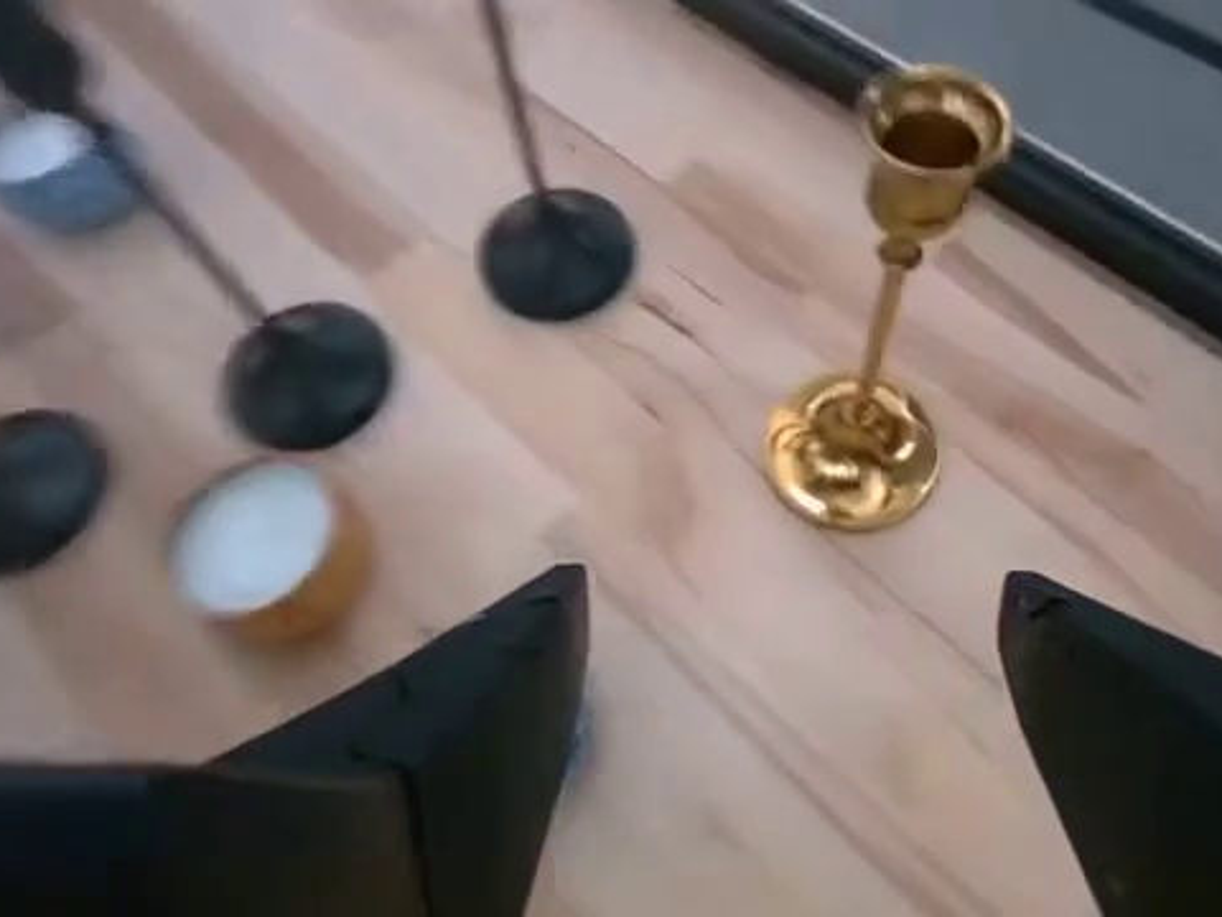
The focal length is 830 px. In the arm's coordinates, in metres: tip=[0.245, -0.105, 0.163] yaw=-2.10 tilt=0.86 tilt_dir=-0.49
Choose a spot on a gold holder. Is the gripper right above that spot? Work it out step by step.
Gold holder: at (851, 431)
Spot straight below the gripper: (777, 777)
Gap right in the image ≈ 0.030 m
Gap up in the image ≈ 0.117 m
Image right, in the arm's axes = (cos(yaw), sin(yaw)) = (cos(-2.10), sin(-2.10)) = (-0.505, -0.863)
Image up, in the arm's axes = (-sin(yaw), cos(yaw)) = (0.863, -0.505)
Move = gap right × image right + gap up × image up = 0.030 × (-0.505, -0.863) + 0.117 × (0.863, -0.505) = (0.086, -0.085) m
Target = tip + move = (0.245, -0.105) + (0.086, -0.085) = (0.331, -0.190) m
Length of the move = √(0.086² + (-0.085)²) = 0.121 m
Lined up (within 0.02 m)? 0.121 ≥ 0.02, so no
